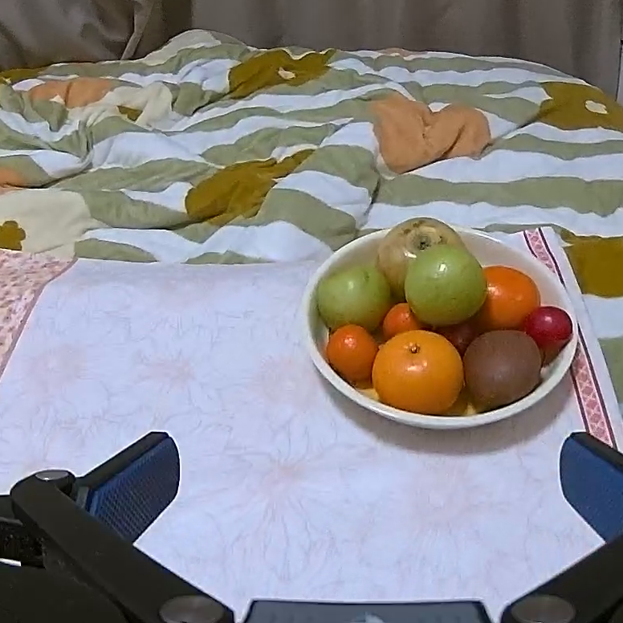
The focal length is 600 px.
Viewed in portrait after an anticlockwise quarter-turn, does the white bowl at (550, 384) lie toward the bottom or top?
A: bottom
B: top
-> B
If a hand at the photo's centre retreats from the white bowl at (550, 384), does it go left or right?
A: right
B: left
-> B
